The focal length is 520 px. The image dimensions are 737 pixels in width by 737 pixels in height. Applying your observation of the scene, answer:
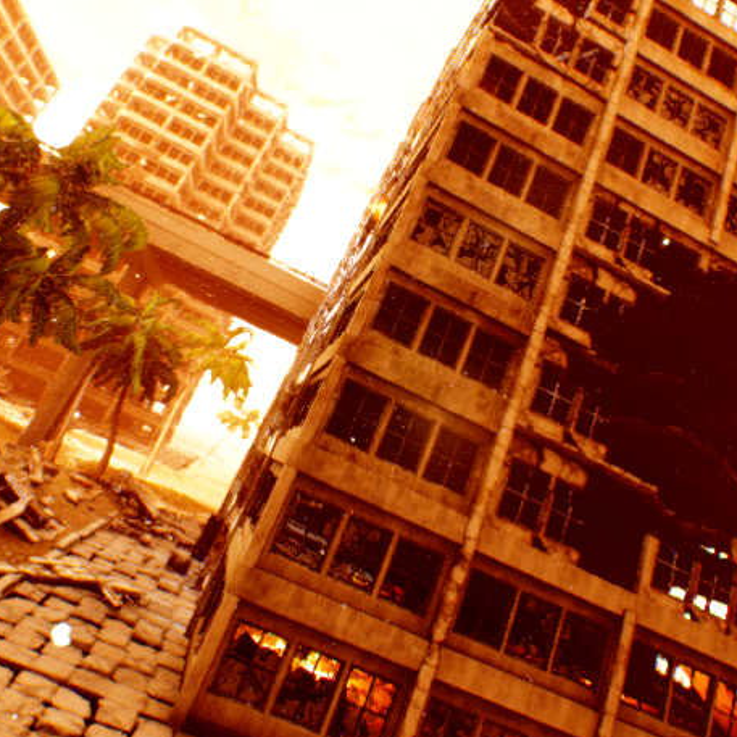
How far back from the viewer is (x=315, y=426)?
43.5ft

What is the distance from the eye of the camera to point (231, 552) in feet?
50.5

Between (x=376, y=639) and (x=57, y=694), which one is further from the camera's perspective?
(x=376, y=639)

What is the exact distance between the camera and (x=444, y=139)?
15234 mm

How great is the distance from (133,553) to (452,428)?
1533 cm

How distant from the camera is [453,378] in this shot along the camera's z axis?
47.5ft

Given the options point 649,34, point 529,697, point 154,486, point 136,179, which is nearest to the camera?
point 529,697

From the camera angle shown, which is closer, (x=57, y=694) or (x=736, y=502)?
(x=57, y=694)

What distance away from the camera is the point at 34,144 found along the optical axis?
48.0ft

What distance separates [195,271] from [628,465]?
3401cm

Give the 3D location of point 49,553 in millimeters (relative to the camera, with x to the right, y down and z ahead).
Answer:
(-10414, 5925, 17580)

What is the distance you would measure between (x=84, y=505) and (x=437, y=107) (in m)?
24.2

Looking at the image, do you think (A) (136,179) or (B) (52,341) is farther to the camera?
(A) (136,179)

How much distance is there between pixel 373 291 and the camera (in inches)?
554

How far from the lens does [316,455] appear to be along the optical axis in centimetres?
1318

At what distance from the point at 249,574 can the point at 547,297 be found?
11.0 metres

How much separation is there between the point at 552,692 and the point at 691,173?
1695cm

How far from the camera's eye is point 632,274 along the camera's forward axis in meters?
16.3

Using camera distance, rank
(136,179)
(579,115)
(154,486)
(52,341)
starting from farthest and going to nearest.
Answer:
(136,179) > (52,341) > (154,486) > (579,115)

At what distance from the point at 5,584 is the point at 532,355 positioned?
15.5 metres

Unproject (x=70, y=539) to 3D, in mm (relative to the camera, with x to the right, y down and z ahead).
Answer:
(-10888, 6105, 19613)

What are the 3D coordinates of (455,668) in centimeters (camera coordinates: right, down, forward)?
(210, 715, 1344)

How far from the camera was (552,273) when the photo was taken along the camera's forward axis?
15.5m
